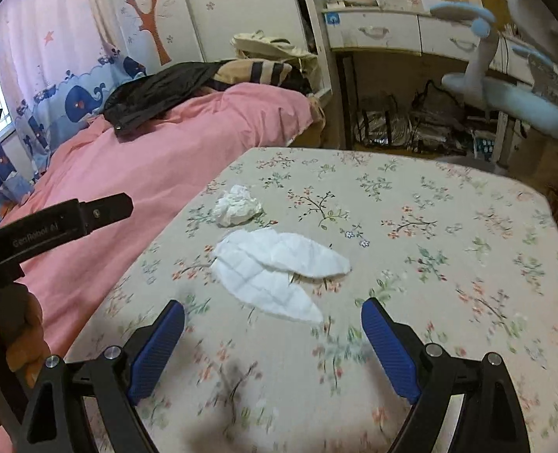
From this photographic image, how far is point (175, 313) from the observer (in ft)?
0.335

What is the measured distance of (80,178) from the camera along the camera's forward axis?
13.99 inches

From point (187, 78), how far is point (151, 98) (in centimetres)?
14.8

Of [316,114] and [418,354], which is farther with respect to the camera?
[316,114]

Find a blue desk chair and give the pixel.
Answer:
(507, 94)

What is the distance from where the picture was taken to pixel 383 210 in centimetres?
23.6

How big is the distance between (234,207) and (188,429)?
0.215 metres

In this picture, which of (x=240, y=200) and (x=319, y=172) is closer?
(x=240, y=200)

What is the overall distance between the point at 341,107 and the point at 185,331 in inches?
47.80

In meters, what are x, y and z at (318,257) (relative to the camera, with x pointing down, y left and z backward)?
(0.027, -0.034, -0.202)

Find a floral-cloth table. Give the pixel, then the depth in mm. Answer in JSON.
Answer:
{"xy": [428, 229], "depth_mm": 203}

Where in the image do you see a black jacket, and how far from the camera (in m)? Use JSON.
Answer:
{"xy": [155, 89], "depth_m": 0.688}

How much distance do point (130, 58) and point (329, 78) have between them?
46.52 inches

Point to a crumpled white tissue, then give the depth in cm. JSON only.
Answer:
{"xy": [236, 210], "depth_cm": 25.5}

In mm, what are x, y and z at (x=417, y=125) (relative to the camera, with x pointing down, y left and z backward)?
(-570, -769, -1094)

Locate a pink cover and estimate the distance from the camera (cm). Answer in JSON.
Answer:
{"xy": [155, 160], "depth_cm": 34.5}

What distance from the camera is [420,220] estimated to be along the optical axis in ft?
0.704

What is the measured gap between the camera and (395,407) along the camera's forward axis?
102mm

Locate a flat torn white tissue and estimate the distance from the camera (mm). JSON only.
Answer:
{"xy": [277, 269], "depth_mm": 203}

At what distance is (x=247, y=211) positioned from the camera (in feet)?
0.839

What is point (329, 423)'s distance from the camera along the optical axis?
0.105 meters

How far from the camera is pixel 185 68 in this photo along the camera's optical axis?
2.400ft

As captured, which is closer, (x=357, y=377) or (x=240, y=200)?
(x=357, y=377)
